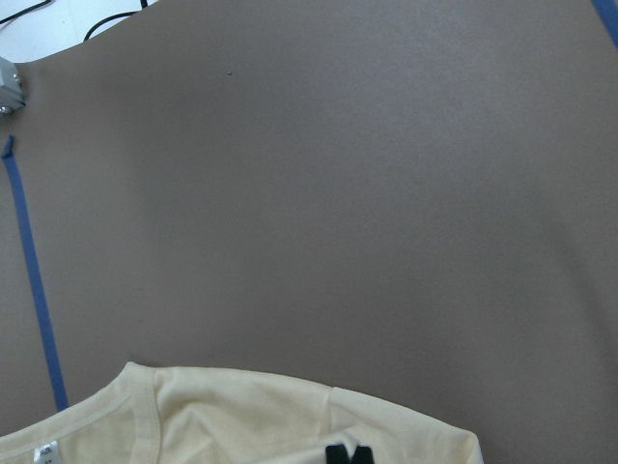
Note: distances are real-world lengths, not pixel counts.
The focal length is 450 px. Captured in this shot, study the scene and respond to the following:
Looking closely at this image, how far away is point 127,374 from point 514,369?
232 millimetres

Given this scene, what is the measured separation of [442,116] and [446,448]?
18.3 centimetres

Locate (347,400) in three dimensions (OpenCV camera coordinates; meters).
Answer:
(0.020, 0.093, 0.244)

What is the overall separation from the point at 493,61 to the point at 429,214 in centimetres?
9.6

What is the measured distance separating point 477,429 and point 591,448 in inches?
2.11

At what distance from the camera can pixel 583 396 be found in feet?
0.73

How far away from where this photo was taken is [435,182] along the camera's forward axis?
0.26 m

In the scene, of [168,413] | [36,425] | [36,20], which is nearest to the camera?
[168,413]

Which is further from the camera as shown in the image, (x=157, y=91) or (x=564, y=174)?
(x=157, y=91)

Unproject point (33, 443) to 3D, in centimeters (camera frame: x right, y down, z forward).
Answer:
(-18.7, 14.4, 30.1)

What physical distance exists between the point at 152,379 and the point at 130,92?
198 millimetres

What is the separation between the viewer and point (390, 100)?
10.61 inches

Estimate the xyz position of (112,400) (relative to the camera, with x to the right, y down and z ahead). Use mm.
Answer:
(-128, 110, 289)

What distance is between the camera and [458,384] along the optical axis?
23.9 cm

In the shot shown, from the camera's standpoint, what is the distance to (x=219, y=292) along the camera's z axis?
0.924ft

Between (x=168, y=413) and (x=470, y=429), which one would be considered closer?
(x=470, y=429)

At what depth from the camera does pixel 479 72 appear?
0.26 m

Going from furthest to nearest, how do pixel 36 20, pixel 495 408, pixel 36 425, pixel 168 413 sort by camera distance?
pixel 36 20
pixel 36 425
pixel 168 413
pixel 495 408

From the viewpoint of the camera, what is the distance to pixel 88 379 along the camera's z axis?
298 mm

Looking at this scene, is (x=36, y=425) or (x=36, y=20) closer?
(x=36, y=425)

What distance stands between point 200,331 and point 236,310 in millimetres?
27

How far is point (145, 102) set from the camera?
12.39 inches

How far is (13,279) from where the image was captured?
0.33 meters
